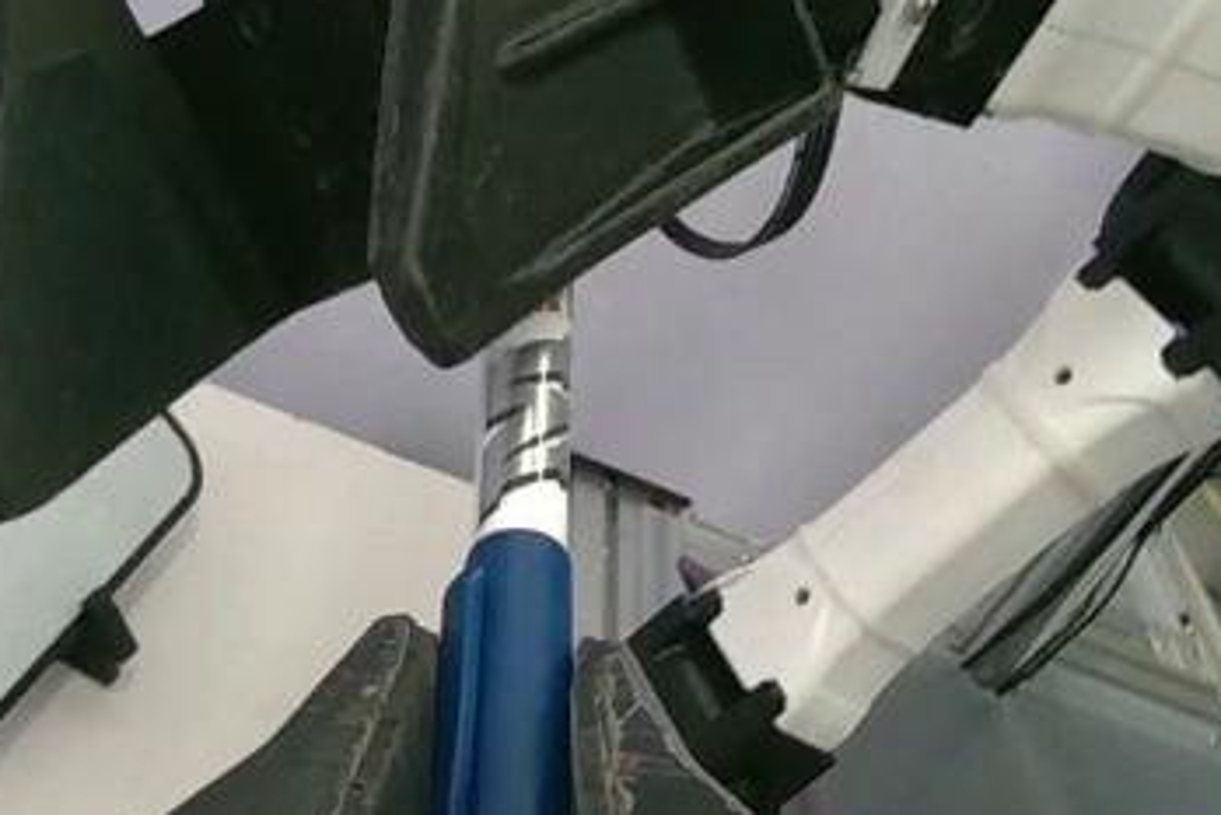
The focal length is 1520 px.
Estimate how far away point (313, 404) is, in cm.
86.4
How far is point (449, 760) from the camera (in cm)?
13.1
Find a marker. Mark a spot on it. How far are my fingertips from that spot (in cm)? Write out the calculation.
Where the fingertips would meet: pixel (502, 660), depth ≈ 14.9 cm
Marker: pixel (505, 617), depth ≈ 14.2 cm
Ahead = object depth - fingertip depth = 14.2 - 14.9 = -0.7 cm
Right of the fingertips ≈ 0.0 cm
Down from the fingertips ≈ -0.5 cm
Straight-line distance = √(ahead² + right² + down²) = √((-0.7)² + 0.0² + (-0.5)²) = 0.9 cm
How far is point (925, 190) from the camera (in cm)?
78.9
